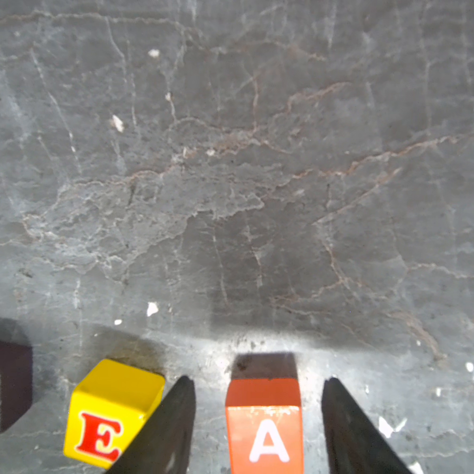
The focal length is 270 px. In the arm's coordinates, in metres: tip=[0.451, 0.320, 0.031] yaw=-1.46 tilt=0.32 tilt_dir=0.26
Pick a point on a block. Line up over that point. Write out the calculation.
Block: pixel (264, 427)
Spot straight below the gripper: (265, 361)
Offset right in the image ≈ 0.000 m
Offset up in the image ≈ -0.014 m
Image right, in the arm's axes = (cos(yaw), sin(yaw)) = (cos(-1.46), sin(-1.46)) = (0.111, -0.994)
Image up, in the arm's axes = (-sin(yaw), cos(yaw)) = (0.994, 0.111)
Move = offset right * image right + offset up * image up = 0.000 * (0.111, -0.994) + (-0.014) * (0.994, 0.111) = (-0.014, -0.002) m
Target = tip + move = (0.451, 0.320) + (-0.014, -0.002) = (0.437, 0.318) m
Distance to move = sqrt((-0.014)^2 + (-0.002)^2) = 0.014 m
Lined up before moving (within 0.02 m)? 0.014 < 0.02, so yes
